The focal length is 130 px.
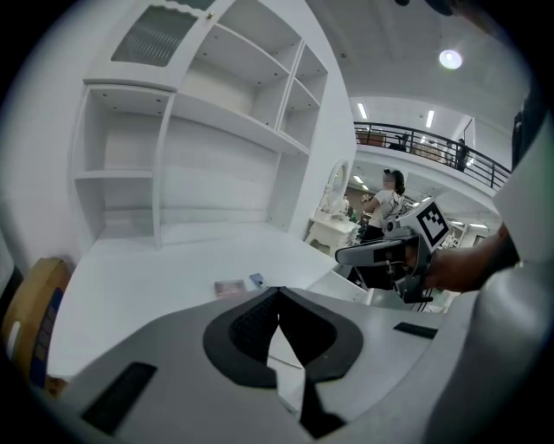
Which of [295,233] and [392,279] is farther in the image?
[295,233]

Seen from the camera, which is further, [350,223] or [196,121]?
[350,223]

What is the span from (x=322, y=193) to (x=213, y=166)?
1299mm

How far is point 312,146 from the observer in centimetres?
70.2

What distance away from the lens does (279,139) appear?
0.567 m

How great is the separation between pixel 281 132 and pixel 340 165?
53.71 inches

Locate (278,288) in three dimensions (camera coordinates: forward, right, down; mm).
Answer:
(105, 2, 56)

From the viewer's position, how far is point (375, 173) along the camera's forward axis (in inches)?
140.02

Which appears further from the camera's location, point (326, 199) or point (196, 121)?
point (326, 199)

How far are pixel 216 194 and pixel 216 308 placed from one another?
0.707 meters

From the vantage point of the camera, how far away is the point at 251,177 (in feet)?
2.576

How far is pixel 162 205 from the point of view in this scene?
50.1 cm

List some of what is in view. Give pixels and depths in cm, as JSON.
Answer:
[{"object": "small pinkish-brown palette", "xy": [230, 287], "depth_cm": 32.2}, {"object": "small blue tube", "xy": [256, 280], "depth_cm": 37.8}]

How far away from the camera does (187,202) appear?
22.95 inches

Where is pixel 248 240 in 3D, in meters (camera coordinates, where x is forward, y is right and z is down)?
(0.626, -0.133, 0.085)

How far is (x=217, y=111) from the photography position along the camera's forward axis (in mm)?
360

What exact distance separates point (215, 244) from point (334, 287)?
0.606m

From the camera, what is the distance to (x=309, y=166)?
0.745 metres
